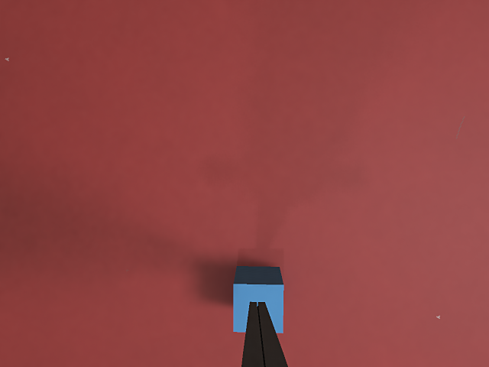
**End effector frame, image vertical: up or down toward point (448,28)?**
In the picture, up.

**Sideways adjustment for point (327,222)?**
Something like 0.051 meters to the right.

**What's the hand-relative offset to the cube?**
Should be 0.002 meters to the right, 0.001 meters up and 0.019 meters forward.

